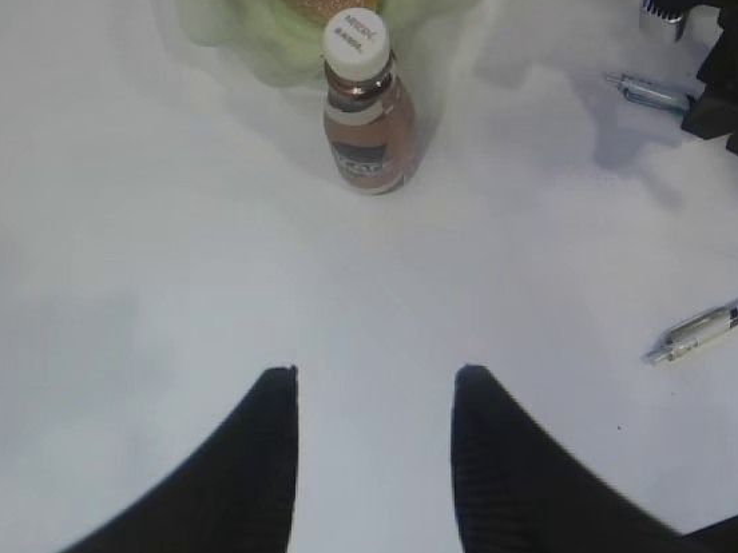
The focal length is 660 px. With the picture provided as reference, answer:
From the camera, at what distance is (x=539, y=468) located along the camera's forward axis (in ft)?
0.28

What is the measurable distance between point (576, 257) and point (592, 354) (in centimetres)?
6.5

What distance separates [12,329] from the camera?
1.535 feet

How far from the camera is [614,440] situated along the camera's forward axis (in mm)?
418

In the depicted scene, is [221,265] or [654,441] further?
[221,265]

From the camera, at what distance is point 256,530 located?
8.3 cm

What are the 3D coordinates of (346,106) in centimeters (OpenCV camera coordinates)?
(-1.2, -9.1, 34.8)

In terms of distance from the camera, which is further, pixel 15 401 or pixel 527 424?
pixel 15 401

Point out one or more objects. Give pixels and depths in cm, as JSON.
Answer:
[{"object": "cream pen", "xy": [721, 321], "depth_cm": 41.9}, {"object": "plate", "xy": [221, 16], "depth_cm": 46.4}, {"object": "bottle", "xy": [368, 118], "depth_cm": 35.6}]

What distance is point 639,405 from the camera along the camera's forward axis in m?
0.42

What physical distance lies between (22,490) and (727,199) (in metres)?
0.51

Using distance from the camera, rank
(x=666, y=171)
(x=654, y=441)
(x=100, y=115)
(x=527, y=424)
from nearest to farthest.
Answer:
(x=527, y=424) → (x=654, y=441) → (x=666, y=171) → (x=100, y=115)

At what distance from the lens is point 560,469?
8.6 centimetres

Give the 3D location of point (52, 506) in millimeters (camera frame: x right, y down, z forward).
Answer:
(-207, 151, 442)

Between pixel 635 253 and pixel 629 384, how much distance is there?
8.6cm

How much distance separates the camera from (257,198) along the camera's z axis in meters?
0.47

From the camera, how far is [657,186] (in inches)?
17.60

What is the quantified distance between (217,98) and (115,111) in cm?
7.9
